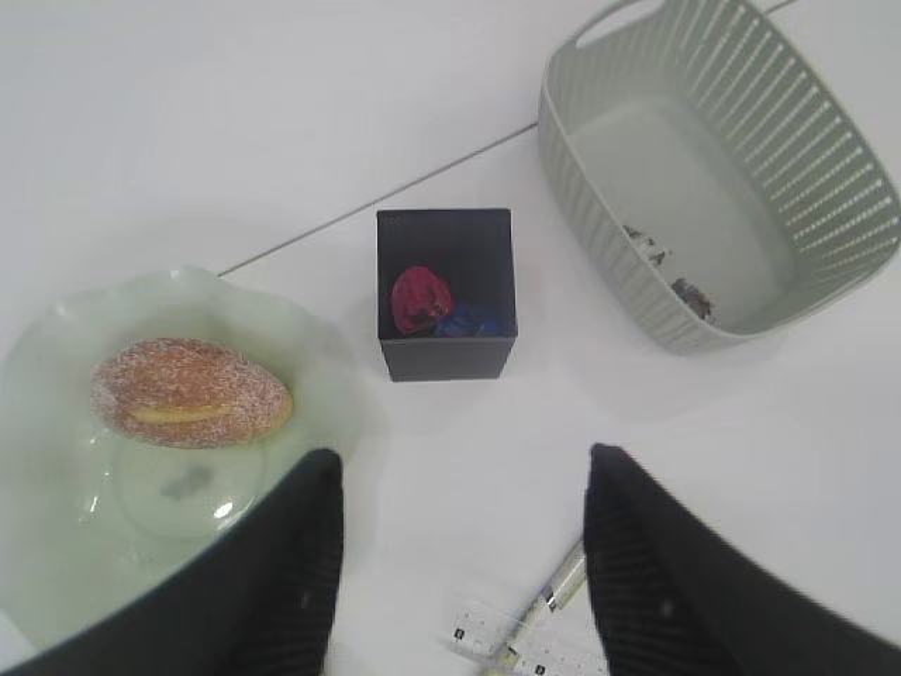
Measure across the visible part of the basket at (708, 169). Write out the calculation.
Real size ≈ 16.7 cm
Opposite edges: (586, 249), (822, 85)
Size in the image = sqrt((822 - 586)^2 + (249 - 85)^2) = 287 px
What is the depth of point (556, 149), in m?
0.415
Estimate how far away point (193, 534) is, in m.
0.418
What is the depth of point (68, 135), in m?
0.480
